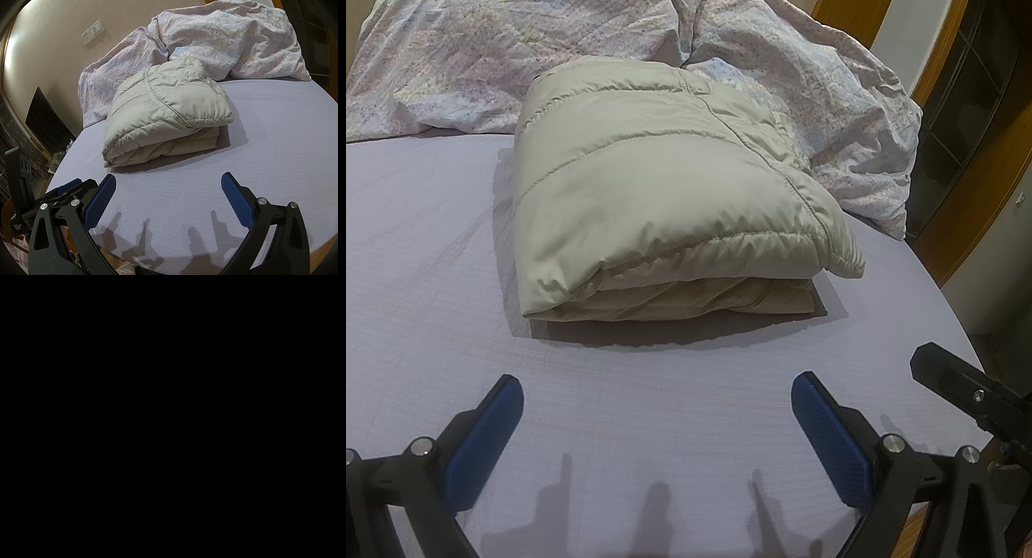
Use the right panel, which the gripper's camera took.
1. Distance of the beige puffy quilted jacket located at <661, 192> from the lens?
About 18.1 centimeters.
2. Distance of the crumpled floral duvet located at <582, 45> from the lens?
About 35.1 centimeters.
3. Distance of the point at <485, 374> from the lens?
About 16.1 centimeters.
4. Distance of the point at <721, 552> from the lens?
About 13.6 centimeters.
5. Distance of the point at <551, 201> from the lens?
About 19.0 centimeters.
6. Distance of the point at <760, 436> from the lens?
About 20.2 centimeters.
